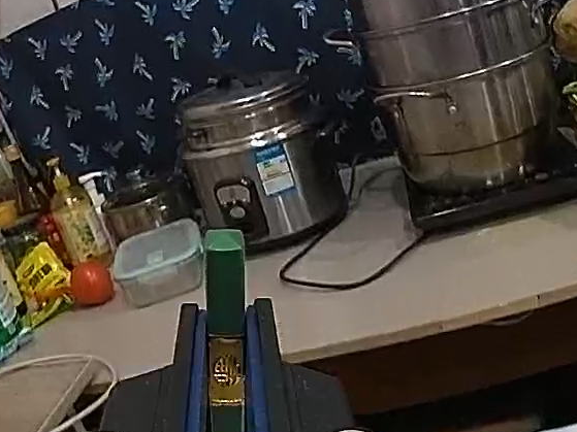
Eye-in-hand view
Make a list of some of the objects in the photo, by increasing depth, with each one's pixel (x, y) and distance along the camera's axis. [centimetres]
1. clear plastic container: [166, 261]; 97.4 cm
2. silver rice cooker: [256, 152]; 99.1 cm
3. red tomato: [91, 281]; 105.4 cm

